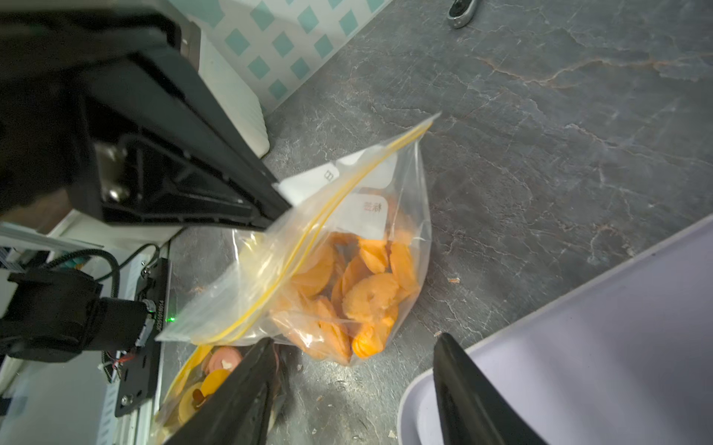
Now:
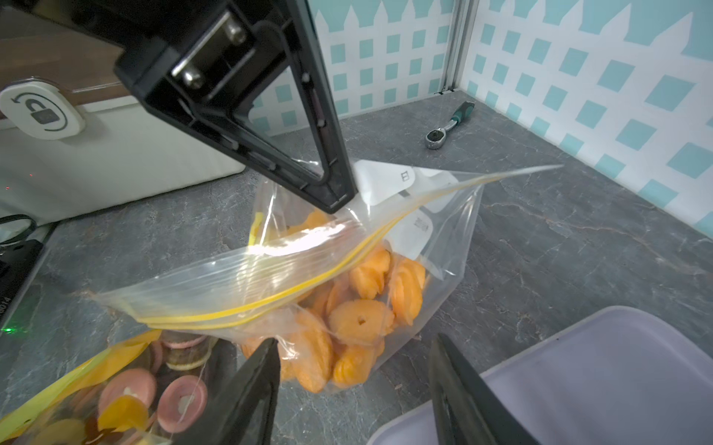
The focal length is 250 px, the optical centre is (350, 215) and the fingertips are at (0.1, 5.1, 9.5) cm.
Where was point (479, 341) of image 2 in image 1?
[533, 272]
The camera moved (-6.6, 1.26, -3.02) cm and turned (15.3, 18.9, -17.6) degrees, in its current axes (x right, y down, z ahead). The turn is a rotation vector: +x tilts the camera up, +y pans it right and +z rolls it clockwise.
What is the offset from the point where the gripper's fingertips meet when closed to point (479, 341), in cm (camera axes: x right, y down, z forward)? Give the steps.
Same point in image 1: (533, 272)
Lens distortion: small
Corrected for the turn = (533, 272) rotated by (-15.3, -18.9, 17.6) degrees = (409, 373)
Disparity in x = 409 − 479 = -70 px
Pixels from centre = 409 − 350 = 59 px
Depth = (focal length × move right − pixels from centre × move ahead) / disparity = (250 × (-6.6) − 59 × (-3.02)) / (-70) = (-1650 − (-178.18)) / (-70) = -1471.82 / (-70) = 21.0 cm
Right of the camera ≈ 10.9 cm
Down from the camera ≈ 9.9 cm
Offset = (right, down, depth) − fingertips = (10.9, 9.9, 21.0) − (0.1, 5.1, 9.5) = (10.8, 4.8, 11.5) cm
Between the fingers? no
